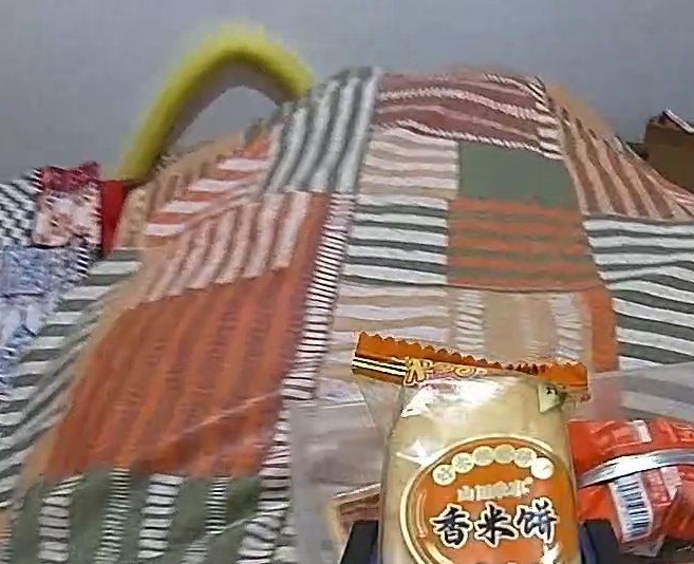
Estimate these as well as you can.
I want to know how far the orange snack packet @ x=659, y=487 is from the camera. (Use not visible if it's out of view.) The orange snack packet @ x=659, y=487 sits about 0.260m away.
At which pixel can you see a striped patchwork bed cover, and how far away, in m? (Use not visible if it's out of view.) x=379, y=244, 0.506m
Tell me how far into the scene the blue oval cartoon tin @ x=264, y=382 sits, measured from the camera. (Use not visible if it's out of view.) not visible
